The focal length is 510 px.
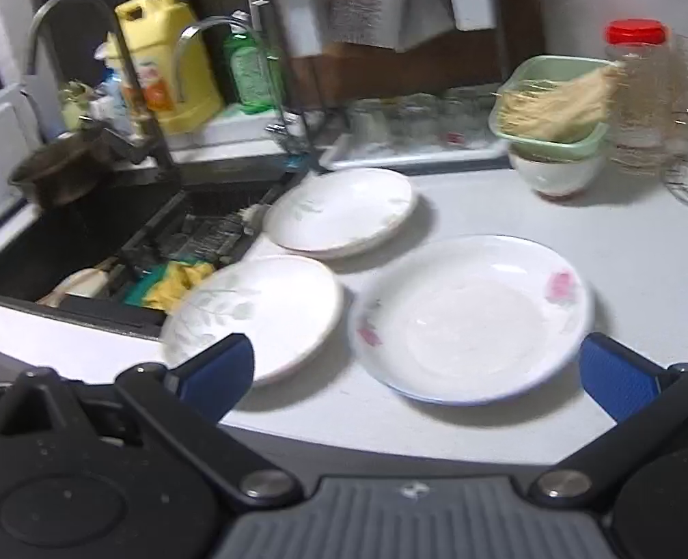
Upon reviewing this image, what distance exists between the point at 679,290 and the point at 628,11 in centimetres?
44.7

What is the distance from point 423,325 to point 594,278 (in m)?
0.168

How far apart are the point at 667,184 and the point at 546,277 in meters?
0.247

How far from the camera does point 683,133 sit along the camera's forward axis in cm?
49.6

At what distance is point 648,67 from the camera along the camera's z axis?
1.558 feet

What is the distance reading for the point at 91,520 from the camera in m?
0.050

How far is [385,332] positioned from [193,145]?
758 mm

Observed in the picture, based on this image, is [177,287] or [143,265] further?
[143,265]

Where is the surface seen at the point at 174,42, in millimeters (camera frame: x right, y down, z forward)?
(-349, -451, 881)

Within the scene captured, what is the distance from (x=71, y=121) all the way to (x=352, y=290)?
41.09 inches

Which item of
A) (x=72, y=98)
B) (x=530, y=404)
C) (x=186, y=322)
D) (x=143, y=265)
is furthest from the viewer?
(x=72, y=98)

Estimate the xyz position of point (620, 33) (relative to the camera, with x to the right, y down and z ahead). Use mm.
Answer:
(359, -319, 535)

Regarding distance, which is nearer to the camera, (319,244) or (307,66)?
(319,244)

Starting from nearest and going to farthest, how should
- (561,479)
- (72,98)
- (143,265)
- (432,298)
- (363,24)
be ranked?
(561,479)
(432,298)
(363,24)
(143,265)
(72,98)

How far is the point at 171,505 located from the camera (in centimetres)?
5.5

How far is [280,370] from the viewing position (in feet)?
1.371

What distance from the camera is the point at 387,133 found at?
0.731 metres

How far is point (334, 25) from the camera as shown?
59.3 cm

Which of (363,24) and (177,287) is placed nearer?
(363,24)

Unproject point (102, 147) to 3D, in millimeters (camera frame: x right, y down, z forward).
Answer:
(-540, -269, 1001)

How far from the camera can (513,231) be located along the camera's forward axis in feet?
1.734

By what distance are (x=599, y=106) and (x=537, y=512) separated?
497mm

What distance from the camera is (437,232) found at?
0.567 metres
